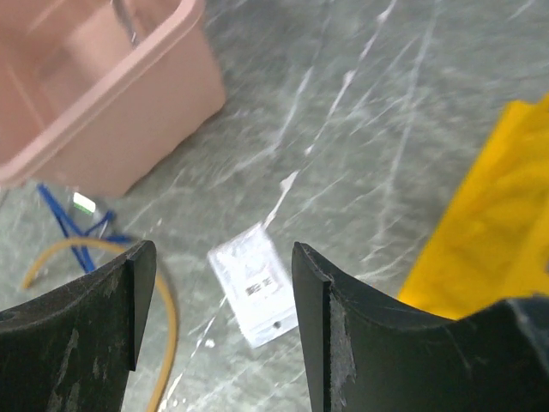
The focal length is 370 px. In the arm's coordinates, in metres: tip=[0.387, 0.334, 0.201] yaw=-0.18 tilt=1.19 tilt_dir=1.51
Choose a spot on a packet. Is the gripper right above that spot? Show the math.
Packet: pixel (255, 292)
Where the gripper would land: (293, 288)
Error right in the picture ≈ -0.033 m
Error up in the picture ≈ -0.003 m
Picture right, in the arm's axes = (cos(yaw), sin(yaw)) = (cos(-0.18), sin(-0.18)) = (0.984, -0.179)
Picture up, in the arm's axes = (-sin(yaw), cos(yaw)) = (0.179, 0.984)
Move = error right × picture right + error up × picture up = -0.033 × (0.984, -0.179) + (-0.003) × (0.179, 0.984) = (-0.033, 0.003) m
Goal = tip + move = (0.387, 0.334) + (-0.033, 0.003) = (0.354, 0.337) m
Distance to move = √((-0.033)² + 0.003²) = 0.033 m
Lined up (within 0.02 m)? 0.033 ≥ 0.02, so no
